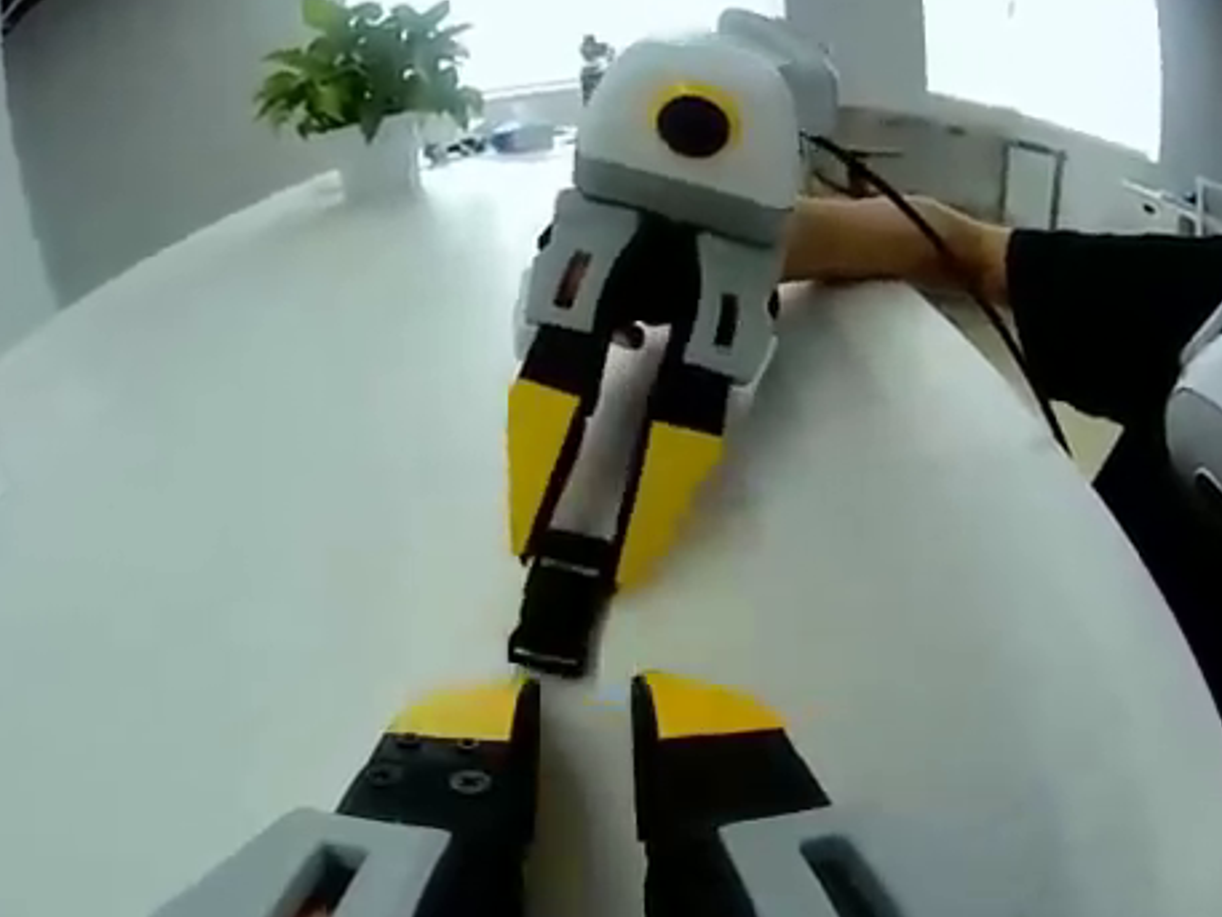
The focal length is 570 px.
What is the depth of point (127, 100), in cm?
184.9
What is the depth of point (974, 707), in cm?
9.9
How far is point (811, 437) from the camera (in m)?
0.198
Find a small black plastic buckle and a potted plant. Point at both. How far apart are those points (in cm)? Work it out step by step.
Small black plastic buckle: pixel (568, 586), depth ≈ 13.8 cm
Potted plant: pixel (375, 65), depth ≈ 71.0 cm
Difference in the image plane ≈ 64.7 cm
Depth difference = 71.0 − 13.8 = 57.2 cm
Straight-line distance = √(difference in the image plane² + depth difference²) = √(64.7² + 57.2²) = 86.4 cm
